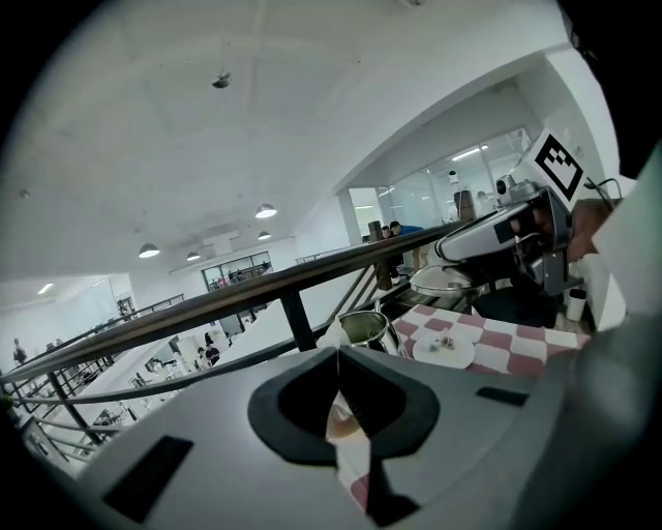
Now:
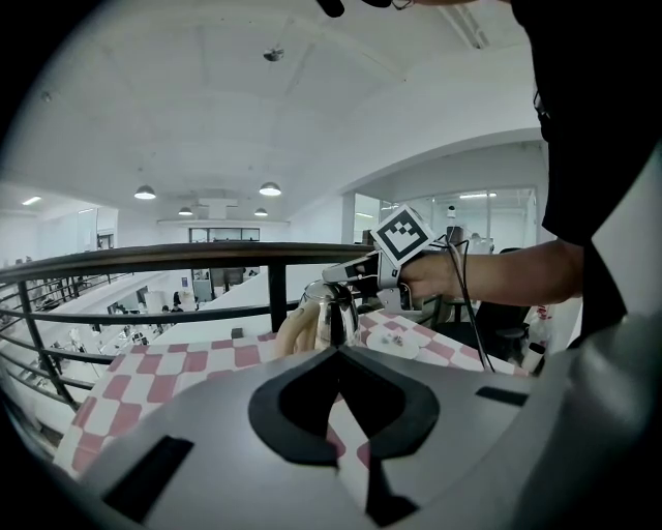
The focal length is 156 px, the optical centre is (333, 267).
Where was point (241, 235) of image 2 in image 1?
[252, 262]
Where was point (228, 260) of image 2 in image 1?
[235, 305]
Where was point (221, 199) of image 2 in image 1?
[223, 234]
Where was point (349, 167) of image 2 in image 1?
[334, 165]
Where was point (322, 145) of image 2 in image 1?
[301, 153]
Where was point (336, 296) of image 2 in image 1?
moved
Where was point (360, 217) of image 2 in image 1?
[361, 211]
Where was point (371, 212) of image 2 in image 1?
[370, 202]
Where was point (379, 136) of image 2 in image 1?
[353, 124]
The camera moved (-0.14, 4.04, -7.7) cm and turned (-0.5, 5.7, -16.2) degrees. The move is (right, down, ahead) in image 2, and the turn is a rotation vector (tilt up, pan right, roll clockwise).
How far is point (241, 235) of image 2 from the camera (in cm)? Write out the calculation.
In image 1: (252, 262)
Lens distortion: too large to triangulate
Depth ~ 578.7 cm
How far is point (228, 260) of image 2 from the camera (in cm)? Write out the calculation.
In image 1: (235, 305)
Lens distortion: too large to triangulate
Depth ~ 43.3 cm
